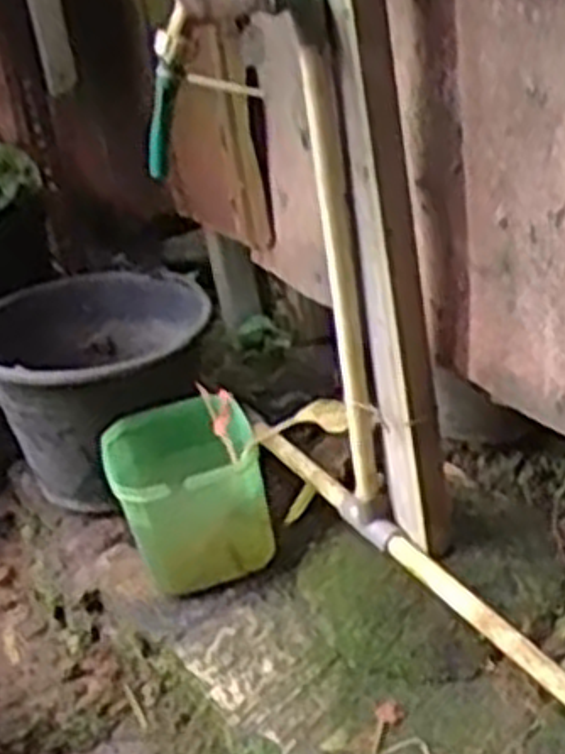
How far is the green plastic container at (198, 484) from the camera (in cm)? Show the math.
Edges: (162, 405), (223, 585)
True size ≈ 20.5 cm
Apparent size = √((223 - 162)² + (585 - 405)²) = 190 px
Focal length ≈ 1190 px
Distance = focal length × true size / apparent size = 1190 × 20.5 / 190 = 128.4 cm
